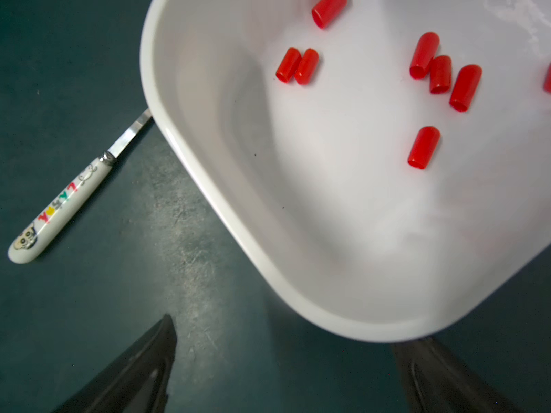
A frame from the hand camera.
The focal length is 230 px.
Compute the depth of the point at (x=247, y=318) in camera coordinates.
around 5.9 inches
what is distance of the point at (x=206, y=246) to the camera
around 6.1 inches
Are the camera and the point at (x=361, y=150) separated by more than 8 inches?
no
